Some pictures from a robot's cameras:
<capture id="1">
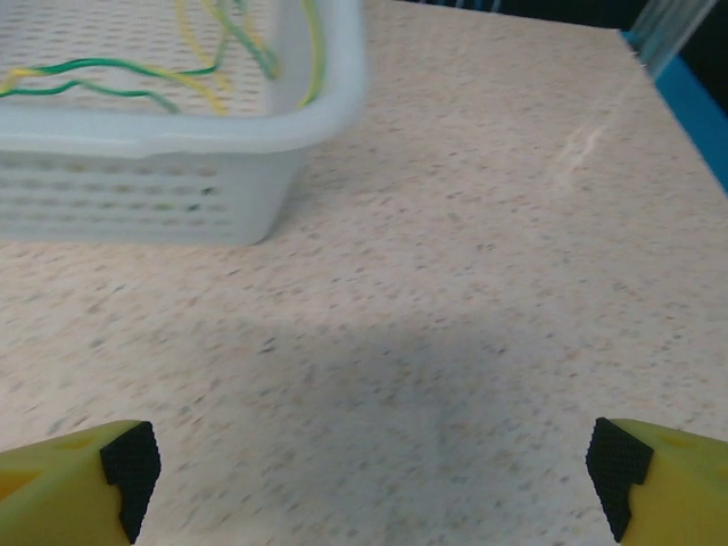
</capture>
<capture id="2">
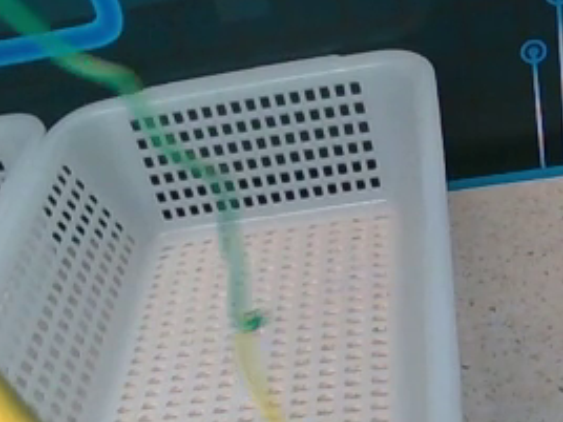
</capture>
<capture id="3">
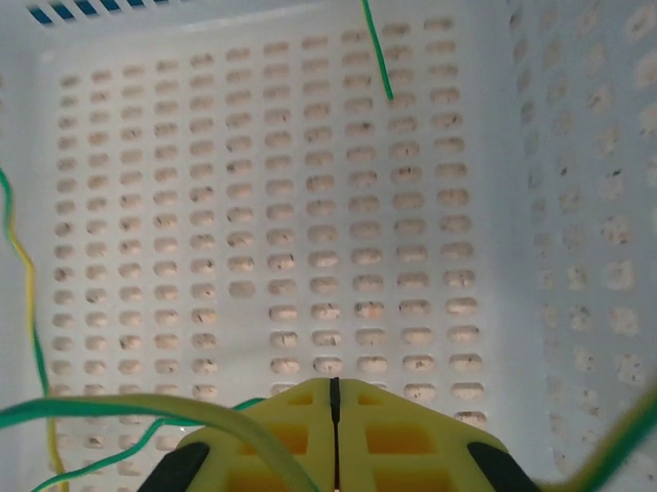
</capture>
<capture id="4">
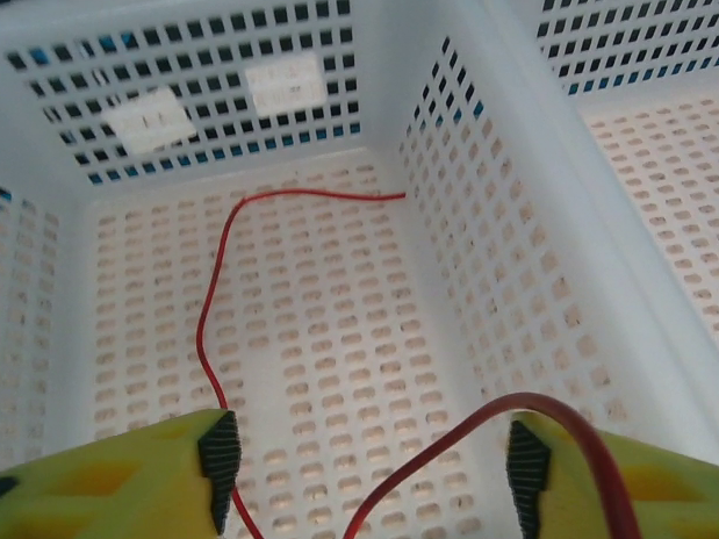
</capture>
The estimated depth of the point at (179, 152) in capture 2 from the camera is 23.4 inches.
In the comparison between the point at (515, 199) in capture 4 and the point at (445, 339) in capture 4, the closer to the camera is the point at (515, 199) in capture 4.
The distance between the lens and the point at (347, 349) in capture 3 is 5.6 inches.
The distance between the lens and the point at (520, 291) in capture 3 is 5.0 inches.
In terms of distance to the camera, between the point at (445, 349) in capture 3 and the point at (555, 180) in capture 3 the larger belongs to the point at (445, 349) in capture 3.
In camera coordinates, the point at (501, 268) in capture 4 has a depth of 7.4 inches.
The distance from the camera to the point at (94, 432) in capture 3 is 6.1 inches.
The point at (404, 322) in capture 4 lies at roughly 9.3 inches from the camera.
